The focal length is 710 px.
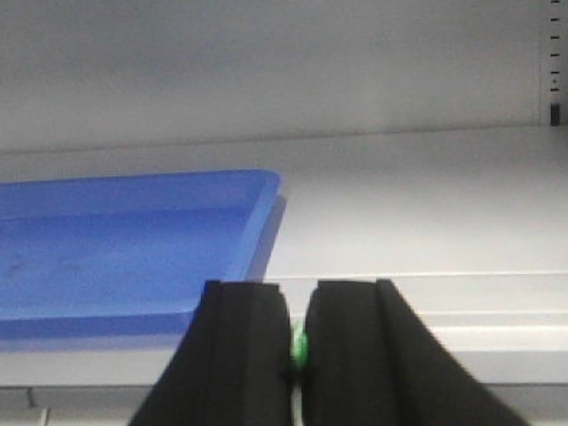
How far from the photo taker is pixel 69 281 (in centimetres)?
56.3

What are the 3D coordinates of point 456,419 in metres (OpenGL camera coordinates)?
(0.018, -0.021, -0.077)

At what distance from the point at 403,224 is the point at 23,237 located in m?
0.34

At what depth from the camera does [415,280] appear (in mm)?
508

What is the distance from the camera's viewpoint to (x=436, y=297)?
48.4cm

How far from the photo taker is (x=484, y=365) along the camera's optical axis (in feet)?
1.42

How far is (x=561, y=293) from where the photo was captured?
47.2 cm

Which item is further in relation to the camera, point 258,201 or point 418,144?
point 418,144

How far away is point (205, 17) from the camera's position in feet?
2.69

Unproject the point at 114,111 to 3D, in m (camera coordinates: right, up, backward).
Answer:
(-0.212, 0.127, -0.882)

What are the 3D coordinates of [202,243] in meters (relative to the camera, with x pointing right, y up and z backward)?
(-0.068, -0.025, -0.598)

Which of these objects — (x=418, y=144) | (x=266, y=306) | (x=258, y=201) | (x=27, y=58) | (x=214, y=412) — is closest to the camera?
(x=214, y=412)

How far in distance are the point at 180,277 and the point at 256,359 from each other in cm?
45.8

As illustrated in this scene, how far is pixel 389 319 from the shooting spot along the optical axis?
0.10 metres

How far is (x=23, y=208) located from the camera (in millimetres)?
696

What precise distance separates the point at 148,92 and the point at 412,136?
32.5cm

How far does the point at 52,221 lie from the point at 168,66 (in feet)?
0.84

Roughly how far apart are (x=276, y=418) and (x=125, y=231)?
0.58m

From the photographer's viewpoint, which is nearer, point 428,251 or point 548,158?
point 428,251

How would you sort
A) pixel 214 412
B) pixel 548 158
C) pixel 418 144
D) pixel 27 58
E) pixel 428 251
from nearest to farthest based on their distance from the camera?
pixel 214 412 < pixel 428 251 < pixel 548 158 < pixel 418 144 < pixel 27 58

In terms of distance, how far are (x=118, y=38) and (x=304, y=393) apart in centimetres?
81.4

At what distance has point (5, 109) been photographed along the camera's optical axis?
90.5 cm
